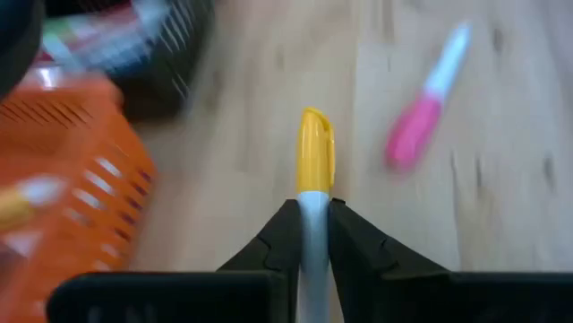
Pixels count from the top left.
[request] Quick one: depth of the surface at column 269, row 84?
[reply] The depth is 6.6 inches.
[request] Quick one: depth of the yellow marker at column 314, row 157?
[reply] The depth is 4.3 inches.
[request] Quick one: depth of the surface at column 423, row 252?
[reply] The depth is 4.5 inches.
[request] Quick one: depth of the surface at column 441, row 212?
[reply] The depth is 4.8 inches.
[request] Quick one: depth of the surface at column 518, row 71?
[reply] The depth is 5.6 inches.
